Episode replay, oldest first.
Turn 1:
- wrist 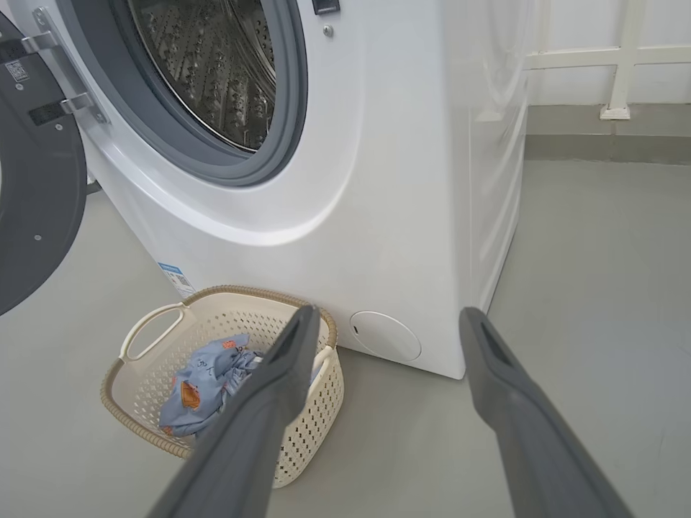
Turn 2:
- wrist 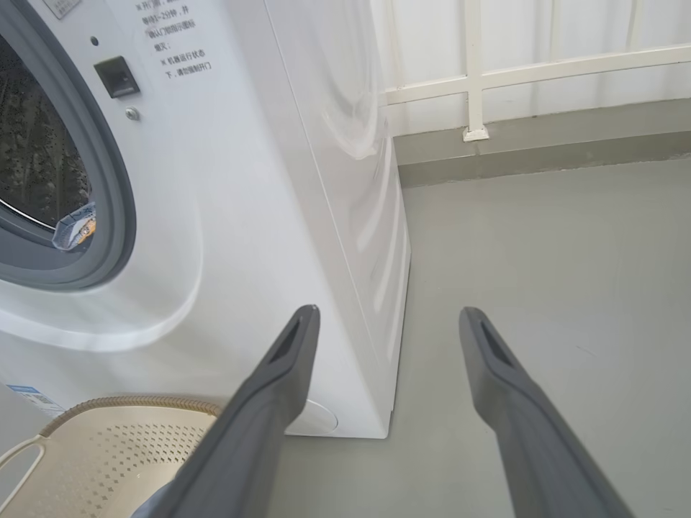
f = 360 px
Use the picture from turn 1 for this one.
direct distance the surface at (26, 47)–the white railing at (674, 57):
1179 millimeters
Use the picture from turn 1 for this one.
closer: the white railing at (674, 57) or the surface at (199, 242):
the surface at (199, 242)
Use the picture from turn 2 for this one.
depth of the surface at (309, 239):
258 millimeters
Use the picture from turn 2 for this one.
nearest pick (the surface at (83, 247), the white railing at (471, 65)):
the surface at (83, 247)
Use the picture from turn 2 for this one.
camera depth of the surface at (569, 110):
974 millimeters
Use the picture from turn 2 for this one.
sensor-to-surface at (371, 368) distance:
380 millimeters
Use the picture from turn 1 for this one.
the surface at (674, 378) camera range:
396 millimeters
